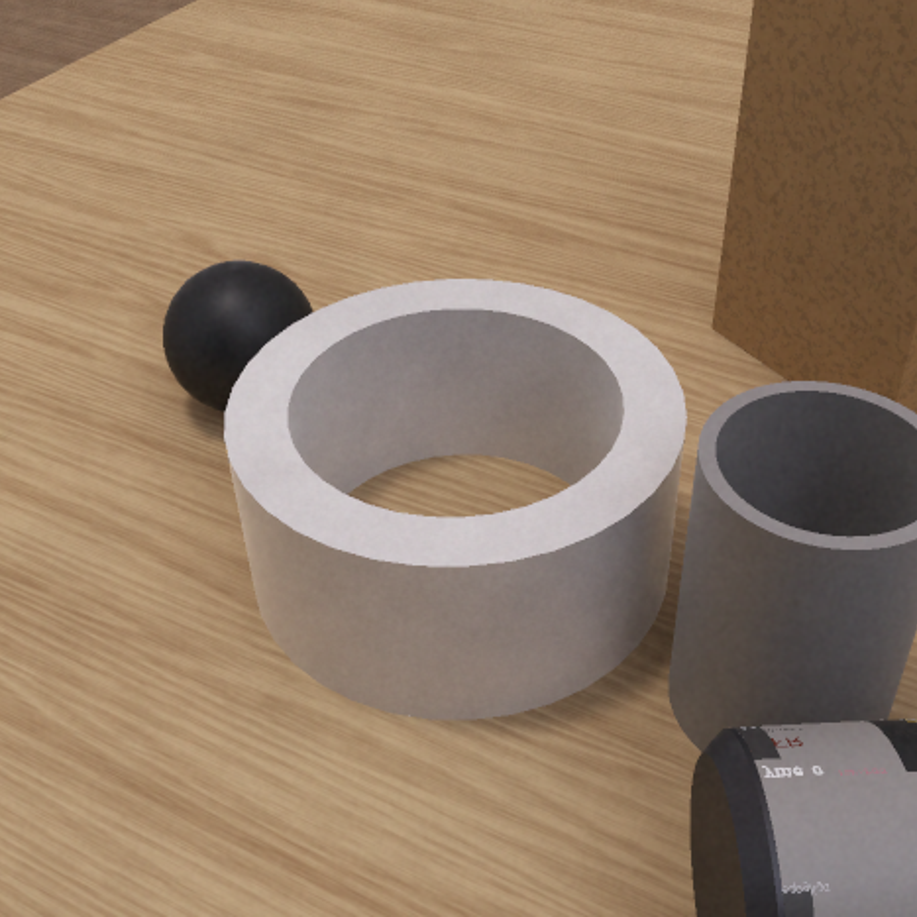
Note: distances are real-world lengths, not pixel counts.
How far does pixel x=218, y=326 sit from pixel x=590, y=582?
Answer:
5.1 inches.
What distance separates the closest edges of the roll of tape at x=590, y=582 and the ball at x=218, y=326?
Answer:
0.6 inches.
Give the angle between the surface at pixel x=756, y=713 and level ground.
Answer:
90°.
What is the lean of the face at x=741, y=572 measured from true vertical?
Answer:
0°.
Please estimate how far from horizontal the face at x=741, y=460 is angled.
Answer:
90°.
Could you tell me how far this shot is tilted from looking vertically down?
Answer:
49°.
